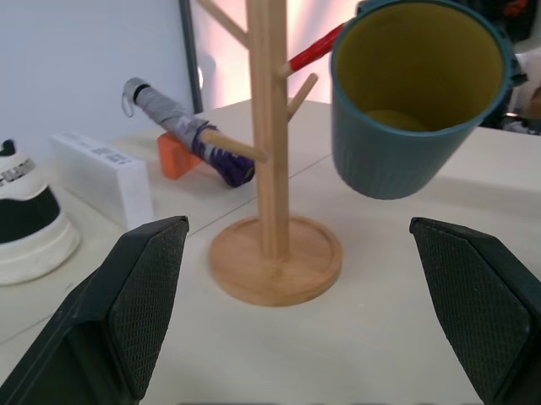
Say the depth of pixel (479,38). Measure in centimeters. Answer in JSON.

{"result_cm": 15.7}

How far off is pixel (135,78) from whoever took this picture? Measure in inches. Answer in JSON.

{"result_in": 19.7}

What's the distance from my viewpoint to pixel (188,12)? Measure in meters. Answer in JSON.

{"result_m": 0.945}

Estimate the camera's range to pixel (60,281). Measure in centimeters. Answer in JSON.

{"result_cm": 30.5}

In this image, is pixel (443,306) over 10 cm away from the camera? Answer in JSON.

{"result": false}

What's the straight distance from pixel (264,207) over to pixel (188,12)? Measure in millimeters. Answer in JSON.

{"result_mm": 888}

